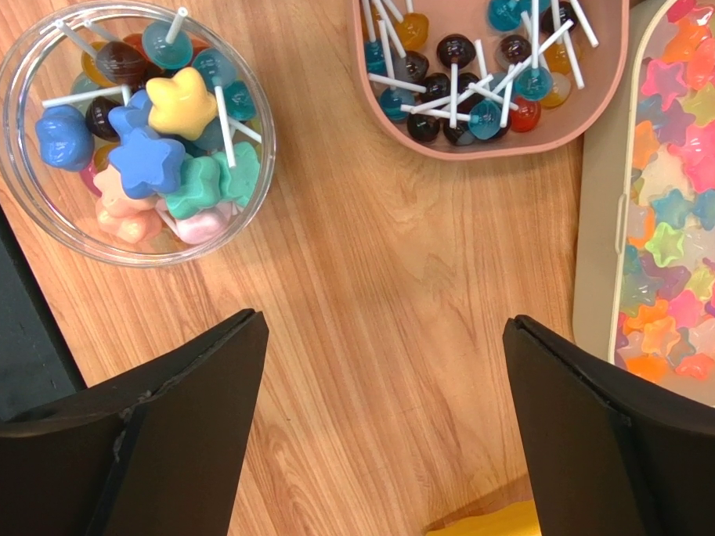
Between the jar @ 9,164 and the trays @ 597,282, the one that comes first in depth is the jar.
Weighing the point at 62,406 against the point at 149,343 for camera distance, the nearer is the point at 62,406.
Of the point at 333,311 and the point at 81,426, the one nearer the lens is the point at 81,426.
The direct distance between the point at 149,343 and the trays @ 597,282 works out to 8 in.
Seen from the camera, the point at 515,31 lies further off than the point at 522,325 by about 3 in.
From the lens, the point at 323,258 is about 9 in away.
